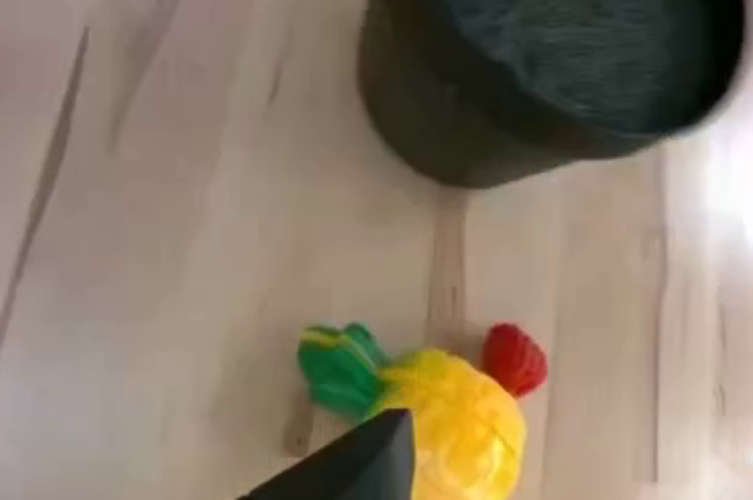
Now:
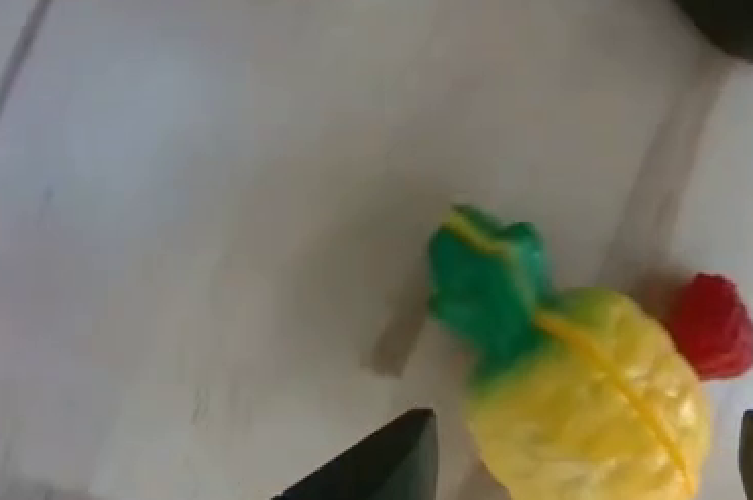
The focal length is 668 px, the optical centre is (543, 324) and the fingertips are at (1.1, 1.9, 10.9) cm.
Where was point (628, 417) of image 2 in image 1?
[449, 412]
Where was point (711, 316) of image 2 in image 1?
[507, 349]
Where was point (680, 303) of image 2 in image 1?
[486, 350]
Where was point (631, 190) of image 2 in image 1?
[428, 285]
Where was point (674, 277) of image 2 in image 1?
[477, 335]
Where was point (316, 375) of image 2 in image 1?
[246, 467]
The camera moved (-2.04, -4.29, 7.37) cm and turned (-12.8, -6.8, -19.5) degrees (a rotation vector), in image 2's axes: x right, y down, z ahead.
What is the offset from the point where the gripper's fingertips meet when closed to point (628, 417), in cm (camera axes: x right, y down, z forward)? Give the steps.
In image 1: (449, 412)
Lens distortion: small
Corrected for the turn = (449, 412) rotated by (12.8, 6.8, 19.5) degrees = (529, 242)
Disparity in y = 242 - 417 = -175 px
Pixels from centre = 242 - 324 = -82 px
Depth = (focal length * move down - pixels from centre * move ahead) / disparity = (668 * (-4.29) - (-82) * 7.37) / (-175) = (-2865.72 - (-604.34)) / (-175) = -2261.38 / (-175) = 12.9 cm
Right of the camera = (x - centre x) * depth / focal length = (628 - 543) * 12.9 / 668 = 1.6 cm
Down from the camera = (y - centre y) * depth / focal length = (417 - 324) * 12.9 / 668 = 1.8 cm
Offset = (right, down, depth) - fingertips = (1.6, 1.8, 12.9) - (1.1, 1.9, 10.9) = (0.5, -0.1, 2.0) cm
Between the fingers? no
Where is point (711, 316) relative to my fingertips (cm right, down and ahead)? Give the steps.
In image 1: (507, 349)
Lens distortion: small
Corrected for the turn = (507, 349) rotated by (12.8, 6.8, 19.5) degrees = (604, 201)
Disparity in y = 201 - 316 = -115 px
Pixels from centre = 201 - 324 = -123 px
Depth = (focal length * move down - pixels from centre * move ahead) / disparity = (668 * (-4.29) - (-123) * 7.37) / (-115) = (-2865.72 - (-906.51)) / (-115) = -1959.21 / (-115) = 17.0 cm
Right of the camera = (x - centre x) * depth / focal length = (711 - 543) * 17.0 / 668 = 4.3 cm
Down from the camera = (y - centre y) * depth / focal length = (316 - 324) * 17.0 / 668 = -0.2 cm
Offset = (right, down, depth) - fingertips = (4.3, -0.2, 17.0) - (1.1, 1.9, 10.9) = (3.2, -2.1, 6.1) cm
Between the fingers? no
